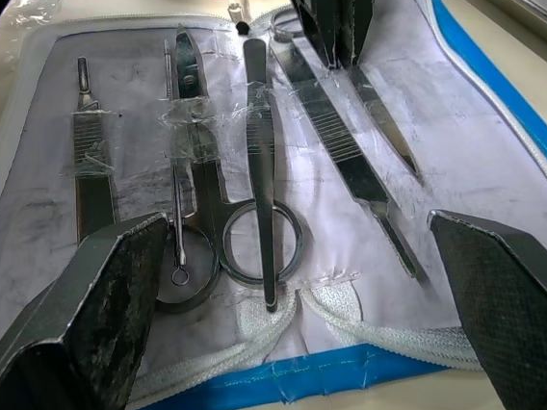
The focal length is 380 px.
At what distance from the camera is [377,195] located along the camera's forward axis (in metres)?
0.113

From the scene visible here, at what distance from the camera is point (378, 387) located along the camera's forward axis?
8.8cm

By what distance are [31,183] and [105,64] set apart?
63 mm

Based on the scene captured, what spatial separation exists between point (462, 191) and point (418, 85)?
0.050 metres

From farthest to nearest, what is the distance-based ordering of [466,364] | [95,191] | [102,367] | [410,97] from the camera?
[410,97], [95,191], [466,364], [102,367]

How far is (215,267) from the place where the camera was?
0.335 feet

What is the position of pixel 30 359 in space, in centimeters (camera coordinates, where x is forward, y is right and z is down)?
(5.2, -3.4, 2.2)

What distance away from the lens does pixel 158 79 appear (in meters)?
0.144

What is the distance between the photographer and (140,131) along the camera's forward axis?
0.415 feet

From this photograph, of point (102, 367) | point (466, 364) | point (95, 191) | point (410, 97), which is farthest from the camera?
point (410, 97)

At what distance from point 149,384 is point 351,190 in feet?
0.246

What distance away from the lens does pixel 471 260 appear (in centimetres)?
8.2

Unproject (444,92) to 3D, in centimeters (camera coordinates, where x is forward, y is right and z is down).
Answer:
(14.1, 6.3, -4.2)

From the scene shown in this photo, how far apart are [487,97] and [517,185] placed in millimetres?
41

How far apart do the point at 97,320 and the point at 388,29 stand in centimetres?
16.0

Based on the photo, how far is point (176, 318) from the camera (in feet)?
0.311

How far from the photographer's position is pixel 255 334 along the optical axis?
9.2 centimetres

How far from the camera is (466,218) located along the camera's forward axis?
0.290ft

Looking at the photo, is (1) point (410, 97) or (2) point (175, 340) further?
(1) point (410, 97)

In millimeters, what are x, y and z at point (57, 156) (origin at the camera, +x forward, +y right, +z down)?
(119, -70, -16)

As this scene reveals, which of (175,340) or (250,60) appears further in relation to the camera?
(250,60)

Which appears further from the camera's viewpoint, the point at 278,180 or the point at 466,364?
the point at 278,180

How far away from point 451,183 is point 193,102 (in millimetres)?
91
